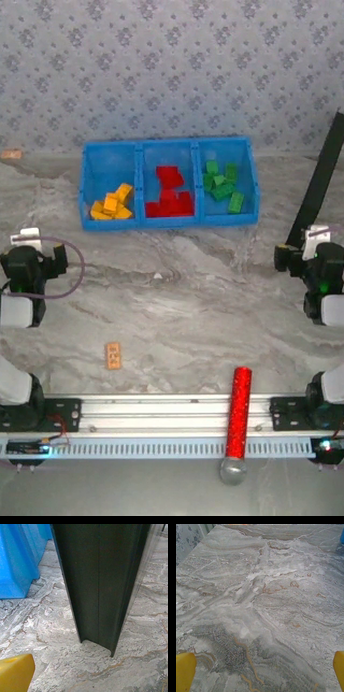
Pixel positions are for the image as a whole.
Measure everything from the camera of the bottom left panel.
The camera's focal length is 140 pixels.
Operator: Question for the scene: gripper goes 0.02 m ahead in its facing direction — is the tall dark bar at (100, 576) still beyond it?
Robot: no
